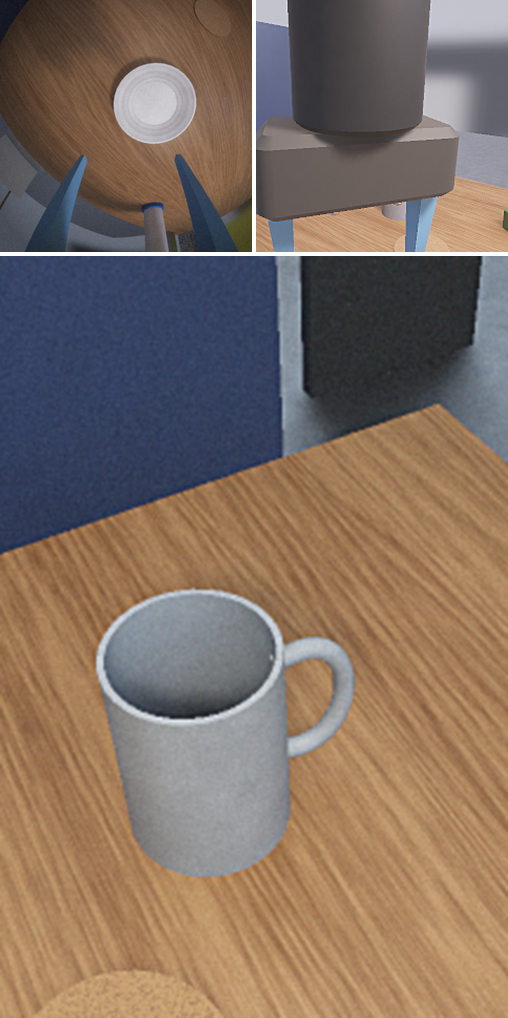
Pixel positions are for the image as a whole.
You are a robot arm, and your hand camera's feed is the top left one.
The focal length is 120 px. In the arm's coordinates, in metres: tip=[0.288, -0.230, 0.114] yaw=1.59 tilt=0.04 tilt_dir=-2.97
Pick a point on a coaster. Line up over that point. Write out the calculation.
Coaster: pixel (209, 22)
Spot straight below the gripper: (132, 108)
Offset right in the image: about 0.156 m
Offset up in the image: about 0.191 m
Image right, in the arm's axes = (cos(yaw), sin(yaw)) = (cos(1.59), sin(1.59)) = (-0.019, 1.000)
Image up, in the arm's axes = (-sin(yaw), cos(yaw)) = (-1.000, -0.019)
Move = offset right * image right + offset up * image up = 0.156 * (-0.019, 1.000) + 0.191 * (-1.000, -0.019) = (-0.194, 0.152) m
Target = tip + move = (0.288, -0.230) + (-0.194, 0.152) = (0.094, -0.078) m
Length of the move = sqrt((-0.194)^2 + 0.152^2) = 0.246 m
Lined up to begin with (within 0.02 m)? 0.246 >= 0.02, so no
